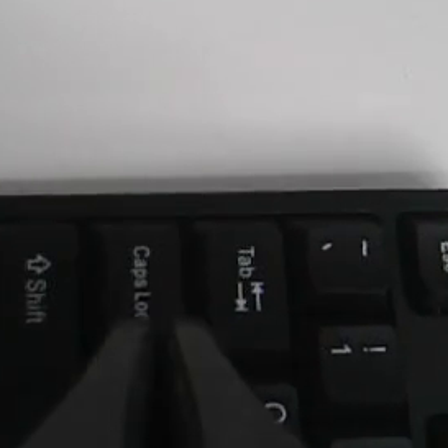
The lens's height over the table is 16.2 centimeters.
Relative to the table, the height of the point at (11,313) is 1.9 centimeters.
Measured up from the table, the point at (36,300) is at 1.9 centimeters.
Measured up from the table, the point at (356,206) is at 1.9 centimeters.
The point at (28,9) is 0.0 centimeters above the table.
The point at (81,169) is 0.0 centimeters above the table.
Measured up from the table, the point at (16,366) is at 1.9 centimeters.
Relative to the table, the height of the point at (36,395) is 2.0 centimeters.
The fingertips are 3.8 centimeters off the table.
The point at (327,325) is 2.1 centimeters above the table.
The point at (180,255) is 1.9 centimeters above the table.
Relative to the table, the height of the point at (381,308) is 2.1 centimeters.
